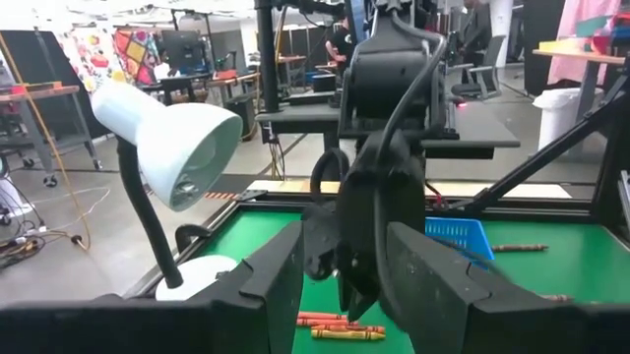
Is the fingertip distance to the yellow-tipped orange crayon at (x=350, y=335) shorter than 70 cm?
yes
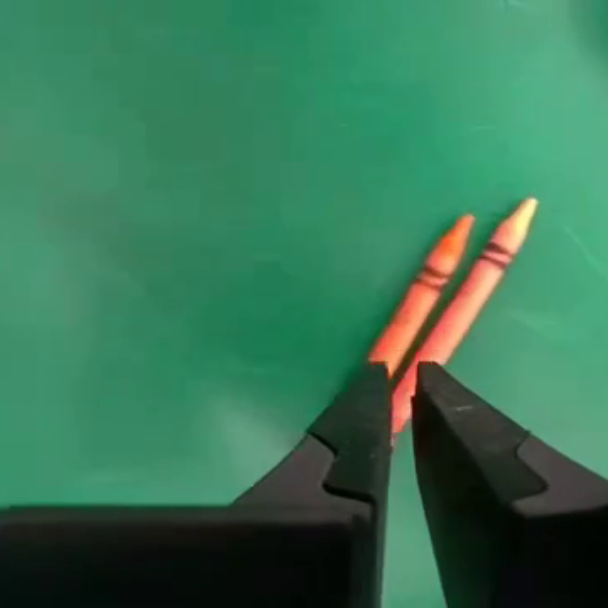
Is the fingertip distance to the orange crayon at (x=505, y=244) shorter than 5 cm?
no
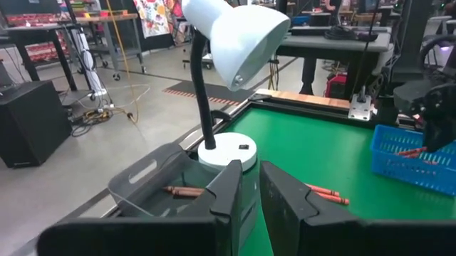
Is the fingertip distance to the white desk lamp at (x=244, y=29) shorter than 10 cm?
no
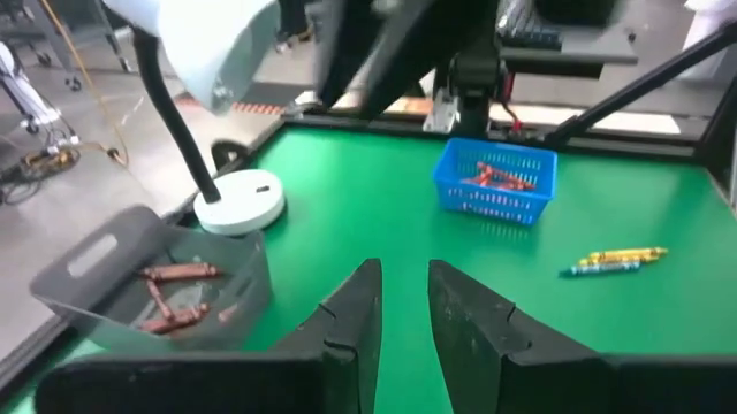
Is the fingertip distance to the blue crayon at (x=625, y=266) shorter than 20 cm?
no
